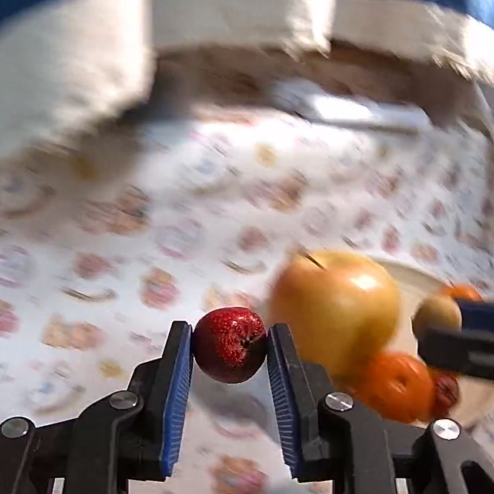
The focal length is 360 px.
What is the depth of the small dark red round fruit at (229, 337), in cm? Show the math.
Actual span ≈ 2.6 cm
Opposite edges: (229, 307), (229, 383)
Apparent span = 383 - 307 = 76 px
Depth = focal length · actual span / apparent span = 360 · 2.6 / 76 = 12.3 cm
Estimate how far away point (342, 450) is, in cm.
6.5
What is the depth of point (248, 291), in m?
0.313
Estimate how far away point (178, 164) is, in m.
0.244
